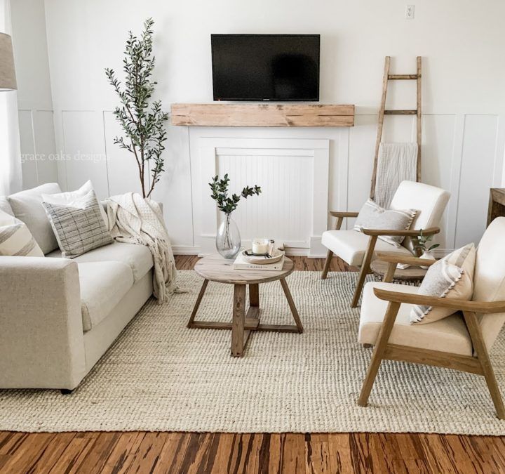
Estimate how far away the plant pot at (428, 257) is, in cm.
333.1
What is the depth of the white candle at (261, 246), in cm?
321.9
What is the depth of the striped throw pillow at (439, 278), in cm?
237.1
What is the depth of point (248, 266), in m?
3.117
